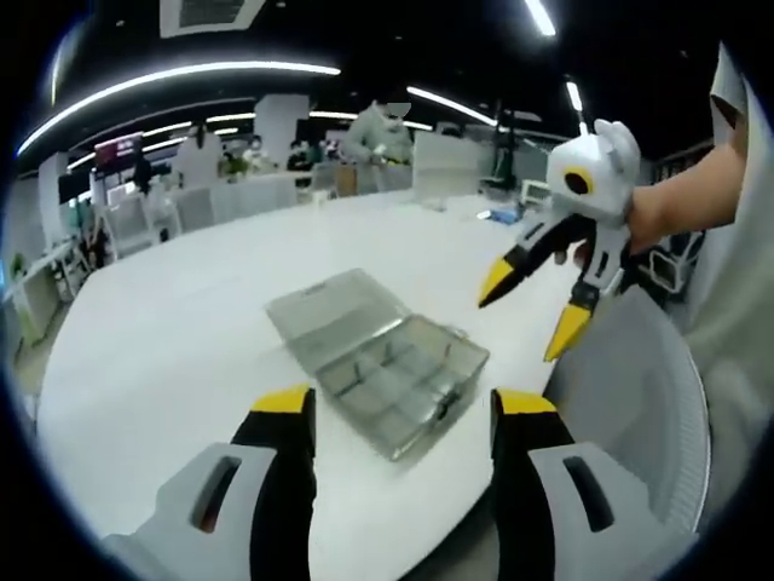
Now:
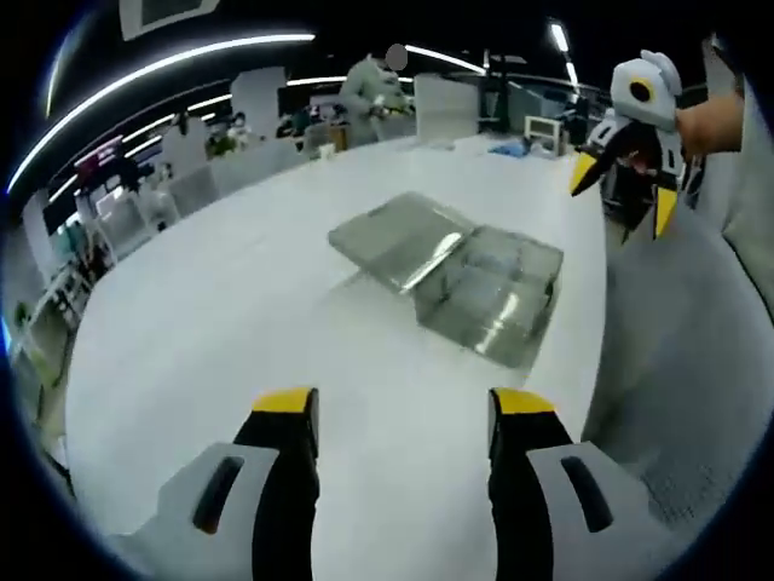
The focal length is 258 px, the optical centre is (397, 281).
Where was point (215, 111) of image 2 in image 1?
[238, 127]
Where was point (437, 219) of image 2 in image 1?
[368, 304]
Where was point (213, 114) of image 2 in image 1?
[236, 129]
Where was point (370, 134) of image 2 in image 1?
[370, 183]
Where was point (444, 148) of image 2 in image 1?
[433, 209]
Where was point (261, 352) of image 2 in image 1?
[201, 391]
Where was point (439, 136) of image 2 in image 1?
[433, 194]
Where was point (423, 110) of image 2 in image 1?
[420, 167]
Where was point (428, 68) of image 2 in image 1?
[444, 117]
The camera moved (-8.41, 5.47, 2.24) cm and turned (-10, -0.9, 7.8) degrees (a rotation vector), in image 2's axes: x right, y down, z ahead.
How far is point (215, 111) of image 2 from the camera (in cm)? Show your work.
Same point in image 1: (238, 127)
Lens distortion: too large to triangulate
Depth ≈ 296.7 cm
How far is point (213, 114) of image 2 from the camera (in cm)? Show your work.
Same point in image 1: (236, 129)
Lens distortion: too large to triangulate
Depth ≈ 296.1 cm
